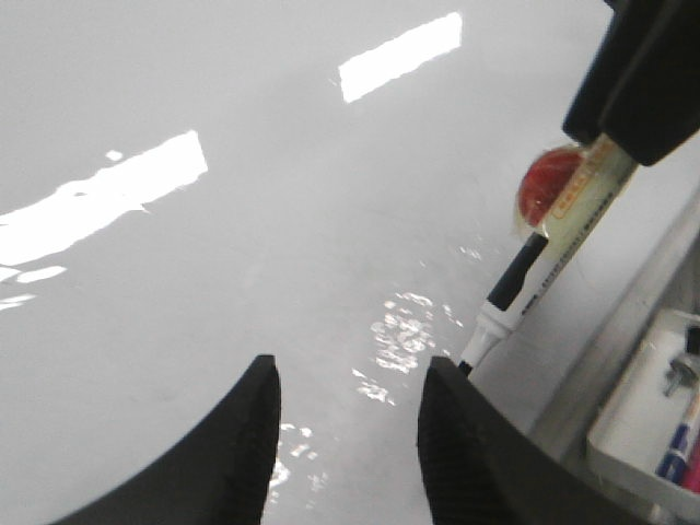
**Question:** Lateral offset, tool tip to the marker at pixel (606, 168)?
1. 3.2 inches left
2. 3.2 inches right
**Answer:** 2

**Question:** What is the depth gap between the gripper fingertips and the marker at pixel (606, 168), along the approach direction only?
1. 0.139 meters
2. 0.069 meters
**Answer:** 2

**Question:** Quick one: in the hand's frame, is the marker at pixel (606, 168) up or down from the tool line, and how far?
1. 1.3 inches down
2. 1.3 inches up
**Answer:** 2

